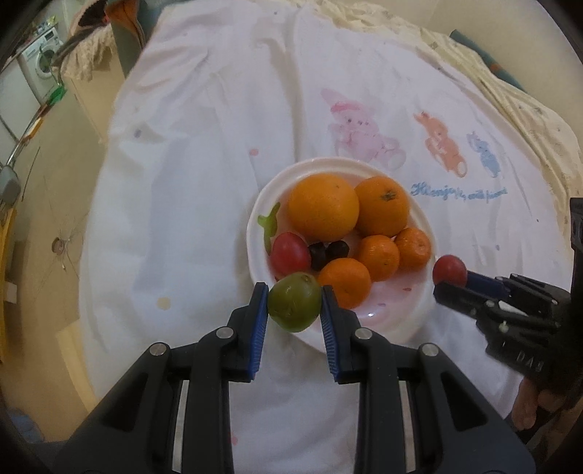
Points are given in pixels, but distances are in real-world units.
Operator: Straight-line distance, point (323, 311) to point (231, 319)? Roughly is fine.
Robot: 4 centimetres
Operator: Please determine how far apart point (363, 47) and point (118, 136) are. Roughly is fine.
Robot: 56 centimetres
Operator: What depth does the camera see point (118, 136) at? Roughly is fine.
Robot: 20 centimetres
